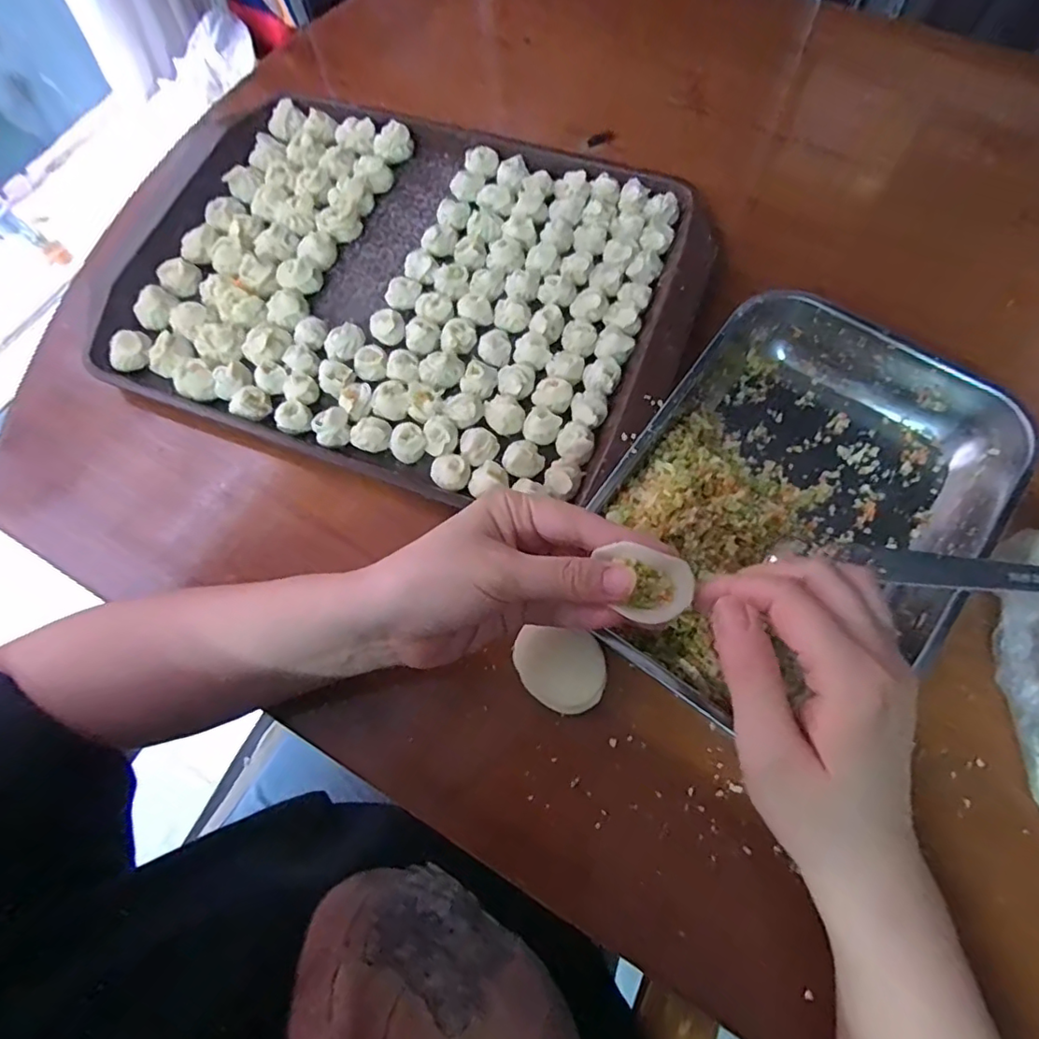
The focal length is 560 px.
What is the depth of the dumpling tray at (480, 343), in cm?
40.6
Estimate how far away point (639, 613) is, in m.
0.25
